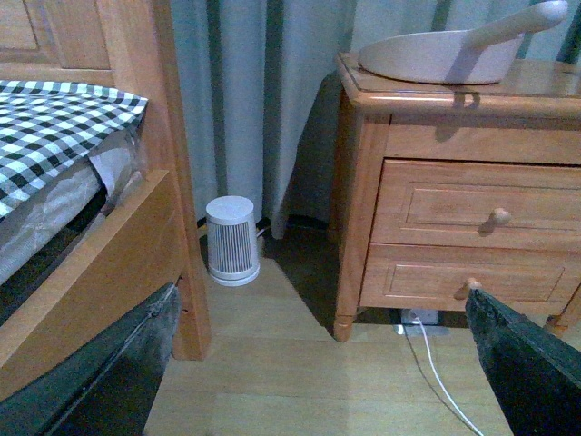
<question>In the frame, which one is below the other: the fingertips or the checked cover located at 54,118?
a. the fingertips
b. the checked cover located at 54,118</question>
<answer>a</answer>
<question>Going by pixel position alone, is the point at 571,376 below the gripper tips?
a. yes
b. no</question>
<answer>a</answer>
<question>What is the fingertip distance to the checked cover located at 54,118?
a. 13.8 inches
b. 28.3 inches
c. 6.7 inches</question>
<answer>a</answer>
